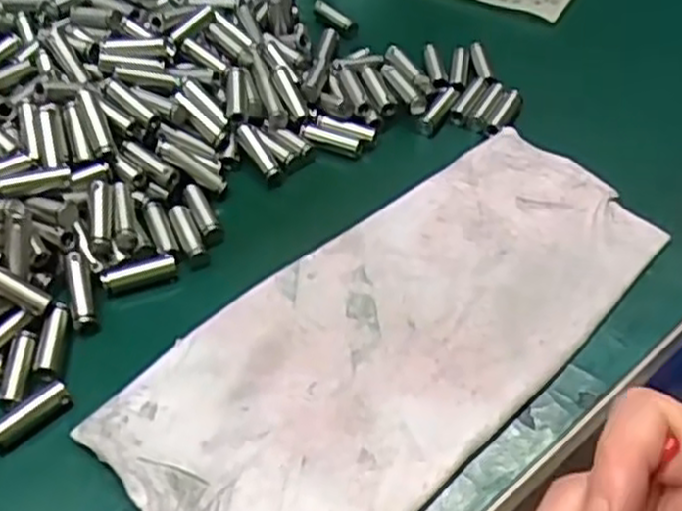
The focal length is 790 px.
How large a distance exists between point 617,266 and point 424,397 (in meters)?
0.08

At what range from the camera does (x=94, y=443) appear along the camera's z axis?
0.718 feet

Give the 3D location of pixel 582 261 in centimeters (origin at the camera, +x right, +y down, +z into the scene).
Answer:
(8.1, 0.2, 26.1)

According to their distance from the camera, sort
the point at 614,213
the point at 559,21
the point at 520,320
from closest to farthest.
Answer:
the point at 520,320 → the point at 614,213 → the point at 559,21

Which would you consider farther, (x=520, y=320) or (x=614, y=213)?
(x=614, y=213)

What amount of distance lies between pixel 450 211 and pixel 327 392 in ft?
0.27

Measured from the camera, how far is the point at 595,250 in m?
0.27

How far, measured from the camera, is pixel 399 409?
22.8cm

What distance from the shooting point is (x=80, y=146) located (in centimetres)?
27.9

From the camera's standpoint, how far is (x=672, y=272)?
268mm

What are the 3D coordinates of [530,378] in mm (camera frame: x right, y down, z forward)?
(56, 36, 232)

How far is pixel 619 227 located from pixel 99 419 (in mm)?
182

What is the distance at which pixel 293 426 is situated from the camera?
0.23 metres

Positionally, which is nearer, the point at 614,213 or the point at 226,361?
the point at 226,361

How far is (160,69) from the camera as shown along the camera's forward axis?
1.003ft

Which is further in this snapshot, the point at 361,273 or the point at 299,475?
the point at 361,273

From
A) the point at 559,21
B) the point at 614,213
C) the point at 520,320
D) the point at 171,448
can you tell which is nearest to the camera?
the point at 171,448

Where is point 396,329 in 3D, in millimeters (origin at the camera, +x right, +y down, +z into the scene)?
(17, 23, 247)

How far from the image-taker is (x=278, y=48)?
32.4 centimetres

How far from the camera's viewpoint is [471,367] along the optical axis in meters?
0.24

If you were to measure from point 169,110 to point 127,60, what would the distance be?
0.103 feet

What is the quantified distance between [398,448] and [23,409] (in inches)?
4.21

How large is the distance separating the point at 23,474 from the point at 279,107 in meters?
0.16
